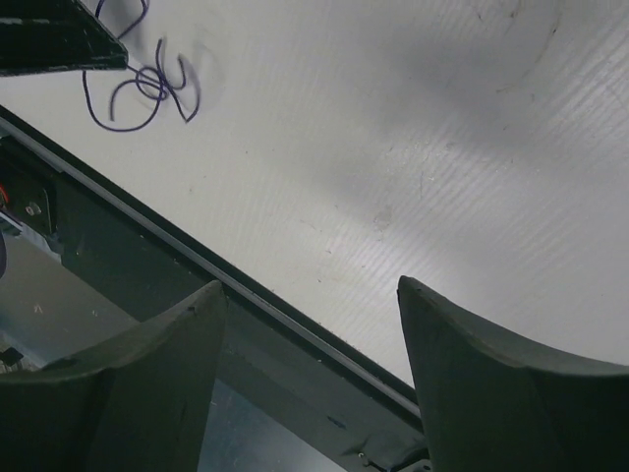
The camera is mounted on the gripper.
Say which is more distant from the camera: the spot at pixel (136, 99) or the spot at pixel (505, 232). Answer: The spot at pixel (136, 99)
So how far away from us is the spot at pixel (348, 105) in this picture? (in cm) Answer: 20.1 cm
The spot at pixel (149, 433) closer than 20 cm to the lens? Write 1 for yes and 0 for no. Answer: 1
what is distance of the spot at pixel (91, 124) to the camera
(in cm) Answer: 29.3 cm
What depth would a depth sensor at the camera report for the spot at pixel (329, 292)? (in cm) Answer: 27.9 cm
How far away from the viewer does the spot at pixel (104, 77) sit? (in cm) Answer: 26.2 cm
